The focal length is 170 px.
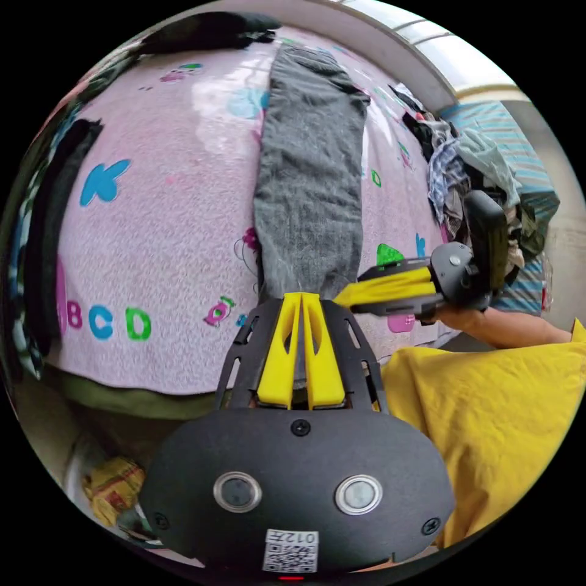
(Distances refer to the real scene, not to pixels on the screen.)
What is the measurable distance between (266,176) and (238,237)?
94 millimetres

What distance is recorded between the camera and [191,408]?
176 millimetres

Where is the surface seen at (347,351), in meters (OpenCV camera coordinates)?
(0.026, 0.026, 0.079)

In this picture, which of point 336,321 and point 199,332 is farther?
point 199,332

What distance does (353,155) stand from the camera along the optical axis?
253 mm

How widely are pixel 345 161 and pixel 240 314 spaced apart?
1.032 ft

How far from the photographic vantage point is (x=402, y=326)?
1.099ft

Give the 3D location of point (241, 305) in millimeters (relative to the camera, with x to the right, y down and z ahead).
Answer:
(-65, 9, 201)

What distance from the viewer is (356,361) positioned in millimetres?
74

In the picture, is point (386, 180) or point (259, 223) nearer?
point (259, 223)

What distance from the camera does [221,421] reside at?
0.047 m

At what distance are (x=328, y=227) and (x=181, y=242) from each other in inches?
7.77

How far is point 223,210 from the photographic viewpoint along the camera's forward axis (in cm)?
18.3

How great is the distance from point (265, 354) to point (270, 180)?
22.0 cm

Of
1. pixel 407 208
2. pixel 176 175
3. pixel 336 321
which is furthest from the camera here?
pixel 407 208

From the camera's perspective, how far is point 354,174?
0.251 m

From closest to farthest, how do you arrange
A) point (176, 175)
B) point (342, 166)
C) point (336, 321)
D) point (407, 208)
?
point (336, 321) < point (176, 175) < point (342, 166) < point (407, 208)

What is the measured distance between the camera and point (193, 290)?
173 millimetres

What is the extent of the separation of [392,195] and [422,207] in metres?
0.188

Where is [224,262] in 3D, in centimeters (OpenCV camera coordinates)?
(-8.2, -4.2, 18.9)

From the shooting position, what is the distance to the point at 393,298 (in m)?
0.138

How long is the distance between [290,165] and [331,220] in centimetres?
10.3
